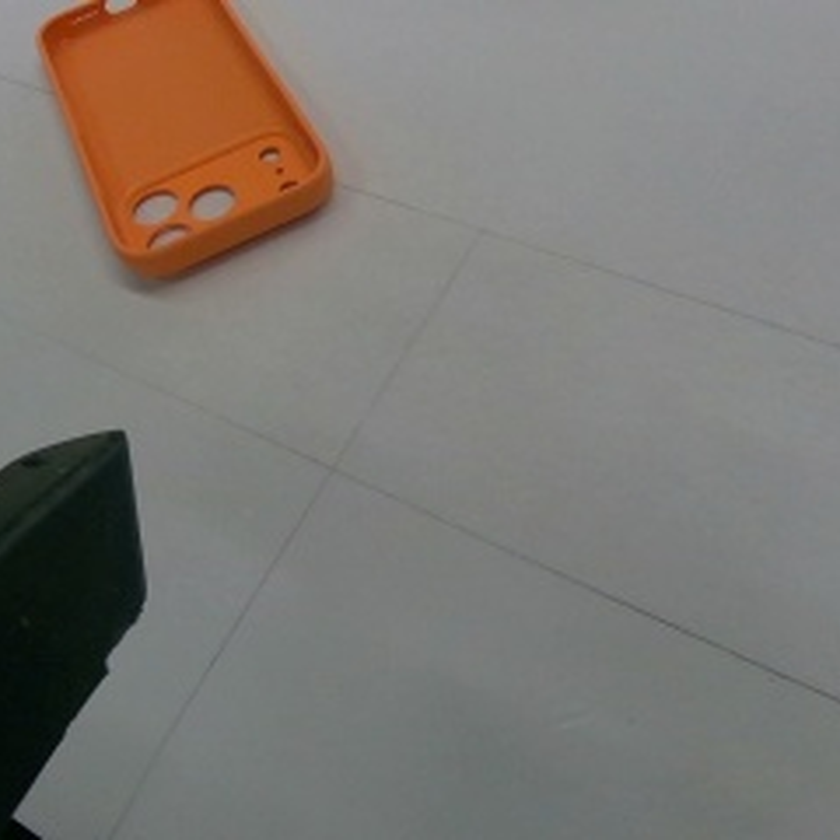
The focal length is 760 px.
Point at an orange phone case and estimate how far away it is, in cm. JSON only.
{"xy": [208, 166], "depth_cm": 27.0}
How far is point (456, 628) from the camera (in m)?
0.187
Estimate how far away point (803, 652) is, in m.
0.176
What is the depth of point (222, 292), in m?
0.244
